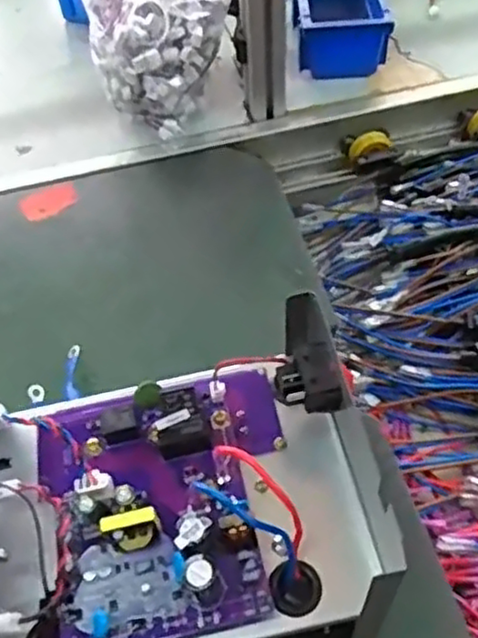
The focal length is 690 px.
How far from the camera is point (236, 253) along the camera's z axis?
0.663 meters

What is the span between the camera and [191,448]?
376 millimetres

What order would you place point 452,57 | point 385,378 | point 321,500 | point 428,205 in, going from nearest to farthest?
point 321,500 < point 385,378 < point 428,205 < point 452,57

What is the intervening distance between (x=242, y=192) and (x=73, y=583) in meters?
0.446

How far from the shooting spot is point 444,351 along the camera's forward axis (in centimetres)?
64.0

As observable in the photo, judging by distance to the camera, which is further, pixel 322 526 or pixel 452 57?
pixel 452 57

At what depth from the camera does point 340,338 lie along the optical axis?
0.656 metres

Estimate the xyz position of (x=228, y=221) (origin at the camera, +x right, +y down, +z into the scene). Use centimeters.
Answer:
(-1.1, -9.7, 68.6)

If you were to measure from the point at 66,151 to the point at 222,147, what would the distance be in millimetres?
183

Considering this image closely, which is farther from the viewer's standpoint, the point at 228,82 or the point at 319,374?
the point at 228,82

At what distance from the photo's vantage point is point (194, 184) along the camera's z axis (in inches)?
28.28

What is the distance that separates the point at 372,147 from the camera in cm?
75.6

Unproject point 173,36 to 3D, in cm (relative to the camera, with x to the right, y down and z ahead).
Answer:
(-6.6, -28.5, 68.4)

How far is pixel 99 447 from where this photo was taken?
0.389 meters

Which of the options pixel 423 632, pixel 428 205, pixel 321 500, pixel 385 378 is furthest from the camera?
pixel 428 205

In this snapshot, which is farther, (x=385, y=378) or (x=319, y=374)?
(x=385, y=378)

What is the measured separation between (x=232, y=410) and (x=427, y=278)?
1.116 feet

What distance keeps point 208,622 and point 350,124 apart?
58.7cm

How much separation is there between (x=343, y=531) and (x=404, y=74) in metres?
0.578

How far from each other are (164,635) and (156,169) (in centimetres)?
50.6

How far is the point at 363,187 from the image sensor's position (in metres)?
0.766

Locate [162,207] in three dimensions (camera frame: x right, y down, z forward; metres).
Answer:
(-0.079, -0.115, 0.706)

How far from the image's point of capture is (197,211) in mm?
700
